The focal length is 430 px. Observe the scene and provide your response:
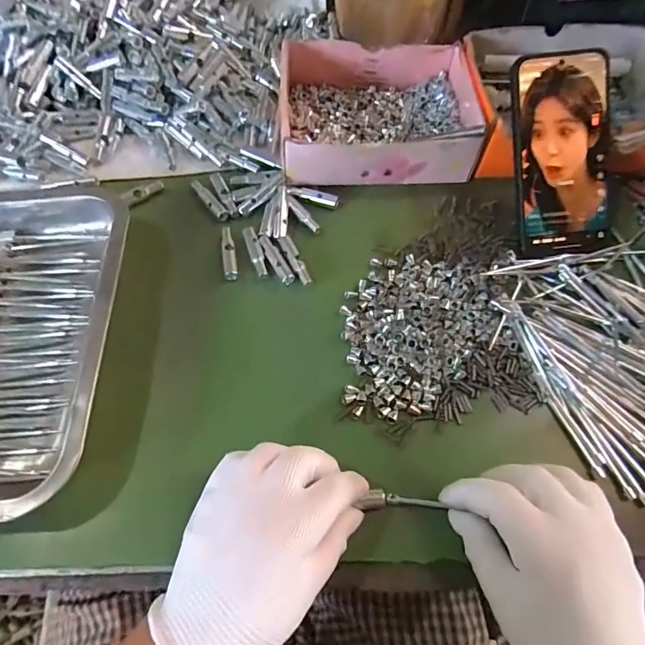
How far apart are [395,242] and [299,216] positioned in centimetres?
8.8

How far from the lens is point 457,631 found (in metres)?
0.34

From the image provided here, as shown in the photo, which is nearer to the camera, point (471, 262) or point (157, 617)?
point (157, 617)

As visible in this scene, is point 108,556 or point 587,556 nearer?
point 587,556

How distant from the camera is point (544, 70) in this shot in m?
0.34

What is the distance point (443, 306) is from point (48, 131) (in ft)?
1.38

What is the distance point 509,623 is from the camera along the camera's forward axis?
232 mm

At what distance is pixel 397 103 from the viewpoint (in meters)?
0.44

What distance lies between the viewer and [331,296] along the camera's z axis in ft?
1.17

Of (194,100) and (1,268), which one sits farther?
(194,100)

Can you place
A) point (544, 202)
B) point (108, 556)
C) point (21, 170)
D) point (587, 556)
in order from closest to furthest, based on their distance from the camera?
point (587, 556) → point (108, 556) → point (544, 202) → point (21, 170)

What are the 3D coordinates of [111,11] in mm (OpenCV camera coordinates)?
(-218, -322, 444)

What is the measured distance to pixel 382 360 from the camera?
0.33 m

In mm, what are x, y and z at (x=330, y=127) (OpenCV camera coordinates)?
(7, -190, 417)

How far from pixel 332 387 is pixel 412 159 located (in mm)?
213

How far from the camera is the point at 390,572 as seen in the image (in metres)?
0.28

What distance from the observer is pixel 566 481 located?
0.24m

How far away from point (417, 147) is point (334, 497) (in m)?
0.29

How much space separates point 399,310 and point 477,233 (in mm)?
110

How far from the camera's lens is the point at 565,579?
0.696 feet

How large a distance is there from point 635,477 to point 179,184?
0.44 meters

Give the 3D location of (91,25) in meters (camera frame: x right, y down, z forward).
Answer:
(-0.237, -0.304, 0.439)

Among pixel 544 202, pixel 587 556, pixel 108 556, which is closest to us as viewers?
pixel 587 556
